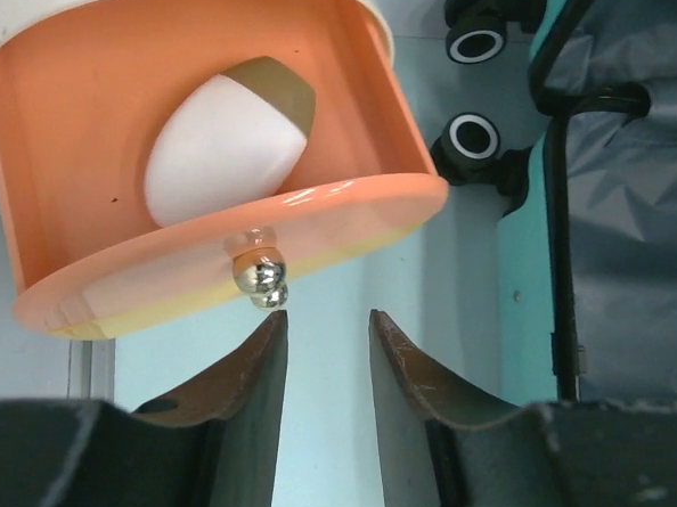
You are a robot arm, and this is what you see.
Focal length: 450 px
What's the depth of the spot at pixel column 464, row 253 in this frame? Don't use digits. -> seventeen inches
Does this frame include the orange drawer? -> yes
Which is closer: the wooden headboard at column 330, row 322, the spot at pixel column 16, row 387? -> no wooden headboard in this image
